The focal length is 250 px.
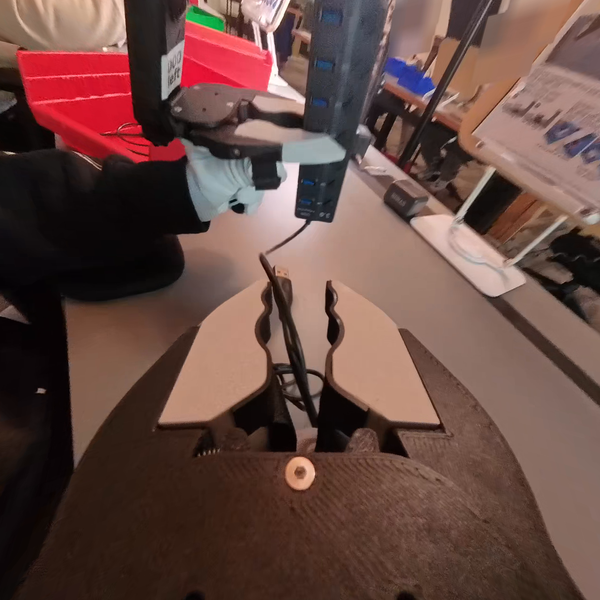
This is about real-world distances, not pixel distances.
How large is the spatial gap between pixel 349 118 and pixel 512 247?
2.90 m

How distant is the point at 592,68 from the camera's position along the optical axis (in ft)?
1.12

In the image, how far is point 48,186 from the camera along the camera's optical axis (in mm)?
223

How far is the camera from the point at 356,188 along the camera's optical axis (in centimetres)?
57.5

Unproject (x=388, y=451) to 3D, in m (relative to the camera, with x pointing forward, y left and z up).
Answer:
(0.065, -0.023, -0.039)

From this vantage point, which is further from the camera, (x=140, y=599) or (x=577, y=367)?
(x=577, y=367)

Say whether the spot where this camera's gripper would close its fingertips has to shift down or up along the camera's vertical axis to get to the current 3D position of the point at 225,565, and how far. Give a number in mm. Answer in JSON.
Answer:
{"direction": "down", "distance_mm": 49}

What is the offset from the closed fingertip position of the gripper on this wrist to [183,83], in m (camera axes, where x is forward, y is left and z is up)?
(0.375, 0.240, 0.438)

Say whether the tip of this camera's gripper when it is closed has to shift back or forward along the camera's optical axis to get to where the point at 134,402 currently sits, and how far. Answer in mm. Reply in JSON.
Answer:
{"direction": "back", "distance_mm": 78}

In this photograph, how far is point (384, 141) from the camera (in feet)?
7.63

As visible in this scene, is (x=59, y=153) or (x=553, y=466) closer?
(x=59, y=153)

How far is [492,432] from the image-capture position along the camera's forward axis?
6.1 centimetres

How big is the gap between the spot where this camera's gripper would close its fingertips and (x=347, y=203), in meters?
0.44

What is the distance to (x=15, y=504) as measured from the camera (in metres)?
0.17

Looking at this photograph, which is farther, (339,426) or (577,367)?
(577,367)

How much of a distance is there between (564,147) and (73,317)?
65.4 centimetres

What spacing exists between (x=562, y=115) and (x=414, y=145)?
134.2 cm

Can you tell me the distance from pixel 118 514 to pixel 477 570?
0.196 ft

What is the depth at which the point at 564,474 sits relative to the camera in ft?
0.90

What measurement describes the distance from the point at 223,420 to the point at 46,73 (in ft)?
1.79

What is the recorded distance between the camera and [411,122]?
179.5 cm

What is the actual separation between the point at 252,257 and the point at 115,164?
0.17 m

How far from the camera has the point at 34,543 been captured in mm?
176

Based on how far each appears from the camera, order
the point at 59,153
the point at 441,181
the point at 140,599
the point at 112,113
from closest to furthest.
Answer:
the point at 140,599 → the point at 59,153 → the point at 112,113 → the point at 441,181

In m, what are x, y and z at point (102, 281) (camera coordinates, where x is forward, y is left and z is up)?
(0.252, 0.198, 0.019)

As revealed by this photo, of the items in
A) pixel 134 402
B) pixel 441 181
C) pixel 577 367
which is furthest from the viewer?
pixel 441 181

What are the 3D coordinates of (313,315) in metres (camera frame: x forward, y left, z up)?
(0.317, -0.017, -0.020)
